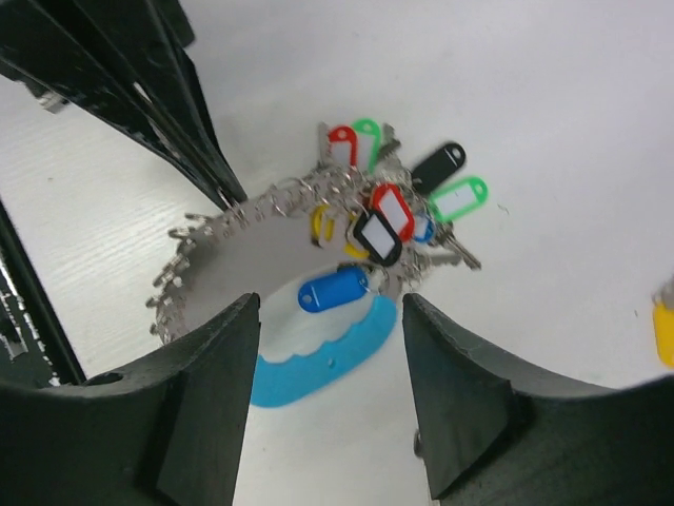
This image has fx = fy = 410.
Camera-frame coordinates of the green-tagged key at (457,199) (x right, y down, z forward), in cm?
(8.6, -3.9, 29.3)

In cm, what is the displacement from the camera's optical center to the blue clip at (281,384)? Use the axes x right, y down, z forward.
(-3.5, 8.3, 26.4)

